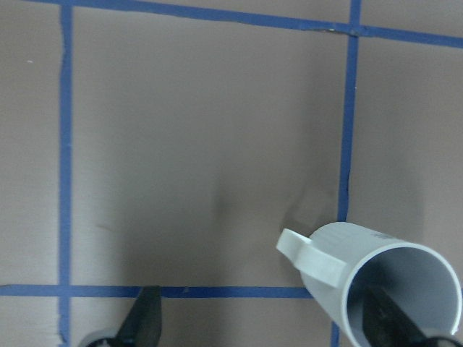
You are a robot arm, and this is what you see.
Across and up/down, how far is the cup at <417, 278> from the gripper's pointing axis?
right 123 mm; down 30 mm
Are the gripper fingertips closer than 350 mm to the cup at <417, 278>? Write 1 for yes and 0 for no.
1
